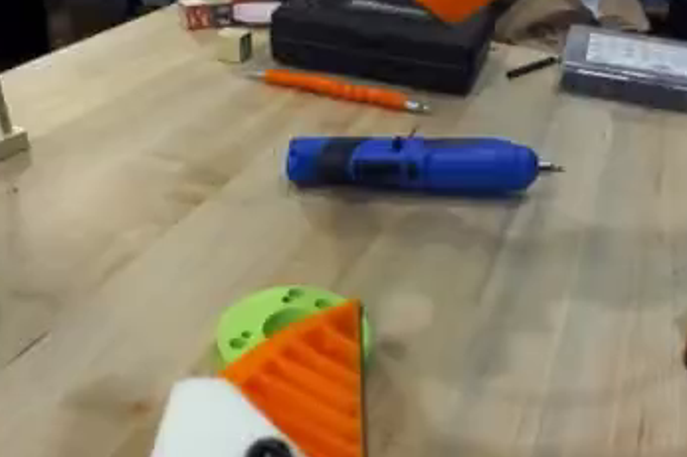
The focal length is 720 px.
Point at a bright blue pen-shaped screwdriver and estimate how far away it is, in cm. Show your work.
Location: (412, 163)
Edge pixels: (423, 137), (423, 194)
Apparent size = 194 - 137 = 57 px
True size ≈ 4.6 cm
Distance = focal length · true size / apparent size = 720 · 4.6 / 57 = 58.1 cm
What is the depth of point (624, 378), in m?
0.430
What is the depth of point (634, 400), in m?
0.415
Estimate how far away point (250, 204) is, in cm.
56.2
